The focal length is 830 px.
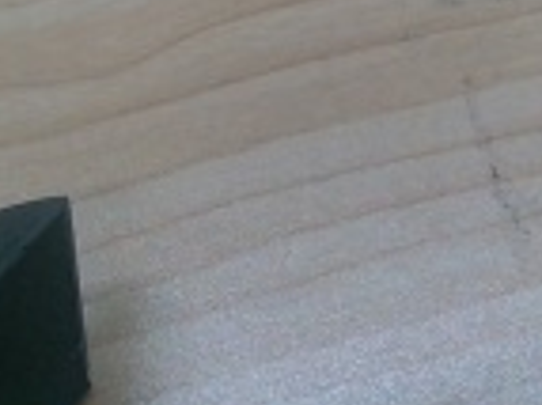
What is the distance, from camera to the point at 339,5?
129 mm

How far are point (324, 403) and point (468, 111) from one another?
4.7 centimetres

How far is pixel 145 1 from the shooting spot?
0.434ft

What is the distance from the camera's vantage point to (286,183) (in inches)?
4.57

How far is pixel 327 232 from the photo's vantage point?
0.112m

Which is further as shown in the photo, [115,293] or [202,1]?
[202,1]

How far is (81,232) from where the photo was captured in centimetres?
11.6

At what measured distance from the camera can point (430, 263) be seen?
109mm

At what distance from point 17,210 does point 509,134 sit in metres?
0.068

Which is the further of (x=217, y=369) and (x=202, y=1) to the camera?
(x=202, y=1)

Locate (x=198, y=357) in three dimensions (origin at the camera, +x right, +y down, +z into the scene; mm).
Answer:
(-9, 20, 106)

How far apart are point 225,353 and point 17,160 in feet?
0.139

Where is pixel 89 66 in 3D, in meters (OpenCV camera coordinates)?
(-0.027, -0.021, 0.128)

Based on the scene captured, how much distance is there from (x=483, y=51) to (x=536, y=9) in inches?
0.47

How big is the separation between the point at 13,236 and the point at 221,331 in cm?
3.5

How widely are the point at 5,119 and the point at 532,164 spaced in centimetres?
7.7

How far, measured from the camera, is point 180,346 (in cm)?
10.7

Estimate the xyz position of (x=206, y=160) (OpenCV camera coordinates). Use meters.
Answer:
(-0.009, -0.006, 0.119)

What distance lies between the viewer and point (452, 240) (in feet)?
0.361

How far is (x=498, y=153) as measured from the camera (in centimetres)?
11.5
